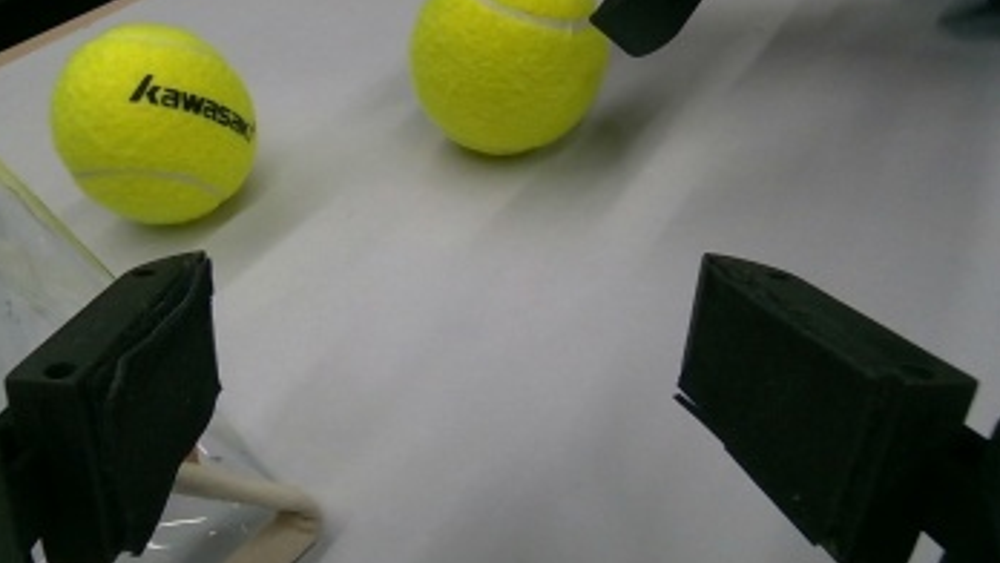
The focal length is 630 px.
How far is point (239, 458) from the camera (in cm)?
15.6
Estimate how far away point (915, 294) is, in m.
0.166
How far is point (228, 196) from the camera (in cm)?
22.2
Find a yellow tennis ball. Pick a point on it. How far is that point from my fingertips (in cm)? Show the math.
Where the fingertips would meet: at (463, 298), depth ≈ 11.2 cm
Yellow tennis ball: at (150, 110), depth ≈ 18.7 cm
Forward = object depth - fingertip depth = 18.7 - 11.2 = 7.5 cm
Right of the fingertips ≈ -8.7 cm
Down from the fingertips ≈ -5.5 cm
Total distance = sqrt(forward^2 + right^2 + down^2) = sqrt(7.5^2 + (-8.7)^2 + (-5.5)^2) = 12.7 cm
